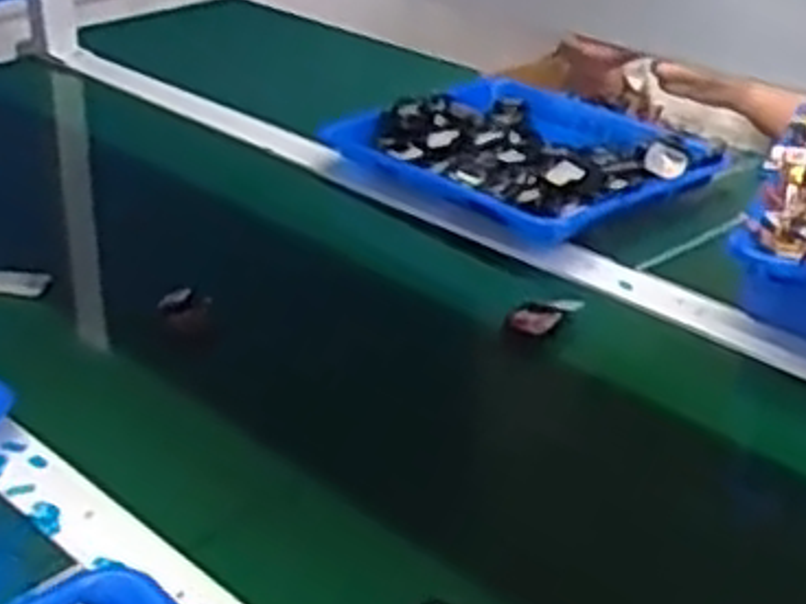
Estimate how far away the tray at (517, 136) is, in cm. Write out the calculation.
Edge pixels: (320, 131), (725, 164)
Physical size: about 38.5 cm
Size in the image = sqrt((725 - 320)^2 + (164 - 131)^2) = 406 px
Focal length: about 1320 px
Distance from the camera = focal length * physical size / size in the image = 1320 * 38.5 / 406 = 125.2 cm
